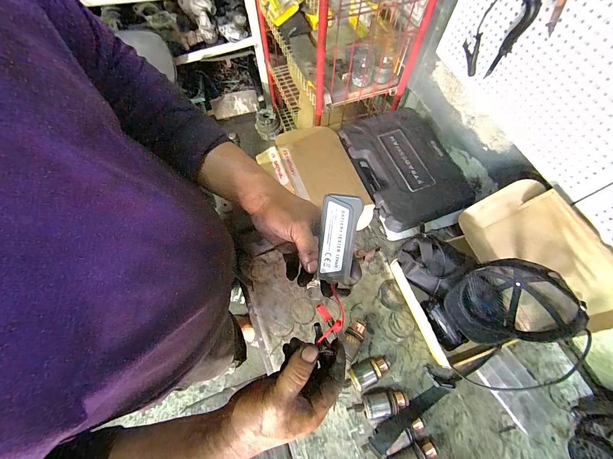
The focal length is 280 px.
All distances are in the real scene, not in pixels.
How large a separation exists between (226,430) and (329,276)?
191 mm

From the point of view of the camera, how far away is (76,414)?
7.66 inches

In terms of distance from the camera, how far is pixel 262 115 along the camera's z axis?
4.894 feet

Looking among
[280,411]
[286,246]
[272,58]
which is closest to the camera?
[280,411]

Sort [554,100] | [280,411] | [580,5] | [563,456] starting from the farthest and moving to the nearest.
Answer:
1. [563,456]
2. [554,100]
3. [580,5]
4. [280,411]

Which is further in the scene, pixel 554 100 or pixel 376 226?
pixel 376 226

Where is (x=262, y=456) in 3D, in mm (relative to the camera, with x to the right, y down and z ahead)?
(-105, 549, 666)

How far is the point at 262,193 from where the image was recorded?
341 mm

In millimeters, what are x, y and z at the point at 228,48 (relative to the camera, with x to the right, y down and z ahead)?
(-361, -834, 1269)

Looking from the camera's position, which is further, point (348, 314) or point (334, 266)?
point (348, 314)

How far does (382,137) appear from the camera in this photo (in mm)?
834

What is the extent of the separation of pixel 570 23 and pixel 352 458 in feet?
3.068

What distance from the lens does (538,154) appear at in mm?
588

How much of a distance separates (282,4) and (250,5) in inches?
9.83

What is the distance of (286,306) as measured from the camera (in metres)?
0.727

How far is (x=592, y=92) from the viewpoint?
464mm

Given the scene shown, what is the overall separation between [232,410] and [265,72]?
153.5cm

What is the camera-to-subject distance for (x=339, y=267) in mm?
343

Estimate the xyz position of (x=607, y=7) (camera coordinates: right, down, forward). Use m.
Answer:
(0.450, -0.333, 0.413)

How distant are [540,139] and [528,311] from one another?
1.253 feet

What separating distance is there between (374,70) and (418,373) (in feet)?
2.840

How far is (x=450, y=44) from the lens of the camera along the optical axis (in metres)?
0.690

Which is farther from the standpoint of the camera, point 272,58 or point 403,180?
point 272,58
